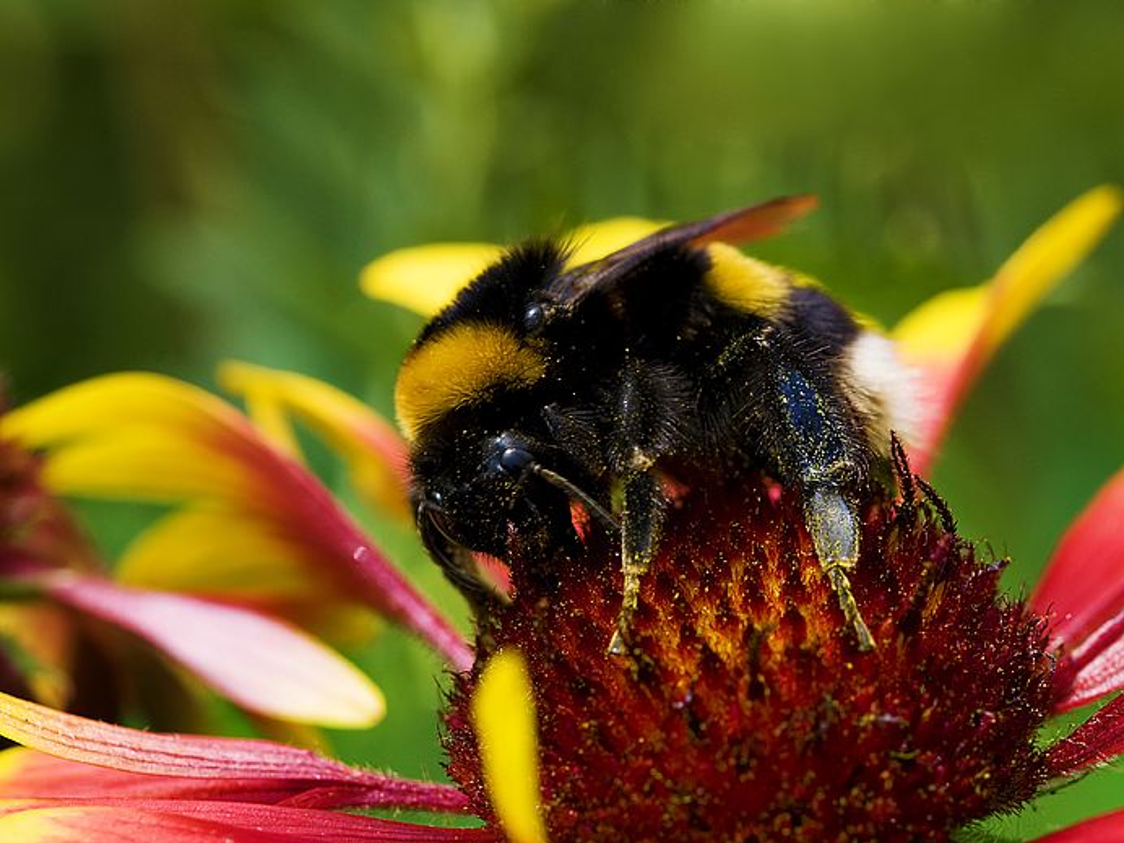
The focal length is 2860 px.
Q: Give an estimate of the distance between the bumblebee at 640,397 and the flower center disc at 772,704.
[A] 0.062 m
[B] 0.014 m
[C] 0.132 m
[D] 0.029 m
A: [B] 0.014 m
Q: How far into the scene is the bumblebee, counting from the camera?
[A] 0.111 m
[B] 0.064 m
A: [A] 0.111 m
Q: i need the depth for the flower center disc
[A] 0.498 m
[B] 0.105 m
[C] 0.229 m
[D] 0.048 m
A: [B] 0.105 m
